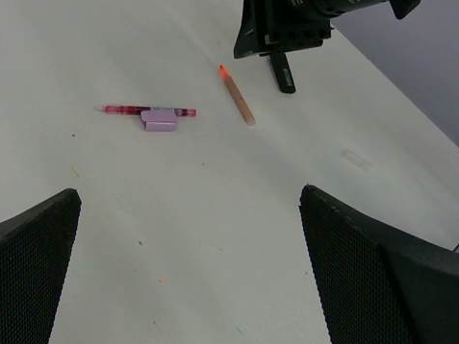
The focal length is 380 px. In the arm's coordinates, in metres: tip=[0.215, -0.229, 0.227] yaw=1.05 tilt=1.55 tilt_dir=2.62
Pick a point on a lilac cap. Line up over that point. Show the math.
Lilac cap: pixel (157, 120)
Spot straight below the gripper: (108, 325)
Gap right in the image ≈ 0.023 m
Gap up in the image ≈ 0.216 m
Image right, in the arm's axes = (cos(yaw), sin(yaw)) = (cos(1.05), sin(1.05)) = (0.498, 0.867)
Image up, in the arm's axes = (-sin(yaw), cos(yaw)) = (-0.867, 0.498)
Move = gap right × image right + gap up × image up = 0.023 × (0.498, 0.867) + 0.216 × (-0.867, 0.498) = (-0.176, 0.128) m
Goal = tip + move = (0.215, -0.229) + (-0.176, 0.128) = (0.039, -0.101) m
Length of the move = √((-0.176)² + 0.128²) = 0.218 m
Lined up before moving (within 0.02 m)? 0.218 ≥ 0.02, so no
